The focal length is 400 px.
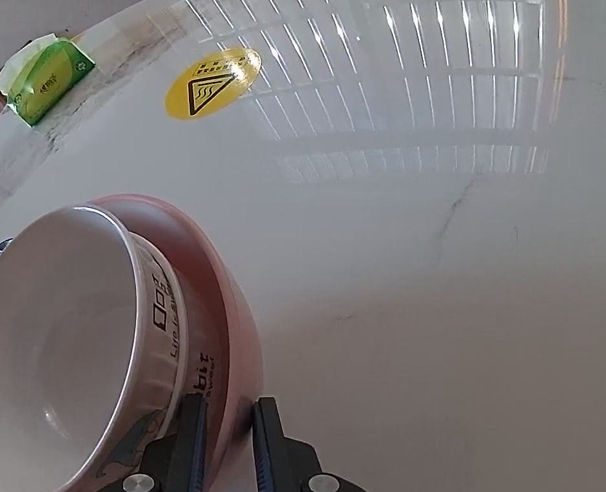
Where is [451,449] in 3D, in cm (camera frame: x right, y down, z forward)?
(6.8, 8.3, 14.6)

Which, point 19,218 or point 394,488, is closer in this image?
point 394,488

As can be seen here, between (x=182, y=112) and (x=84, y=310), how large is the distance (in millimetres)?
222

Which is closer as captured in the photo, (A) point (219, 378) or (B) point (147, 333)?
(B) point (147, 333)

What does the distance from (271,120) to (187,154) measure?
70mm

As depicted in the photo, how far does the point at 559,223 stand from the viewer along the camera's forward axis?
0.18 m

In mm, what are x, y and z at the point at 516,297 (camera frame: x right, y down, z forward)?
(102, 20, 168)

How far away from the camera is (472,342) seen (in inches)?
6.52

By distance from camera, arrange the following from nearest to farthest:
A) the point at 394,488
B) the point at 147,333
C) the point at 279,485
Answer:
the point at 279,485
the point at 147,333
the point at 394,488

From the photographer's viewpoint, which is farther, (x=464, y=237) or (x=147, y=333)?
(x=464, y=237)

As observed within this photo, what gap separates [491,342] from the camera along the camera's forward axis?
162mm

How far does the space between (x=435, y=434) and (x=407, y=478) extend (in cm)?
2.2

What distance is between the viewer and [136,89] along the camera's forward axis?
38.3 cm

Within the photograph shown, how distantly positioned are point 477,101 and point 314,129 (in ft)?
0.36

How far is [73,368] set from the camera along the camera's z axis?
0.484 feet

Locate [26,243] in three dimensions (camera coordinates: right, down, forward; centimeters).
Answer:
(-11.9, -0.5, 14.3)

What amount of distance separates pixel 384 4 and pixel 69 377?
375mm

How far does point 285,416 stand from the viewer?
0.572 ft

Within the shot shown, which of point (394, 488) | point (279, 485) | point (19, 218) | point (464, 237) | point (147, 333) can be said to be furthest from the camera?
point (19, 218)

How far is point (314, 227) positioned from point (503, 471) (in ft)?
0.52

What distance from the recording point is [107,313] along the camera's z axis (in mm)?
154

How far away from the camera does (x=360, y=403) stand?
0.17 metres

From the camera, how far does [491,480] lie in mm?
134
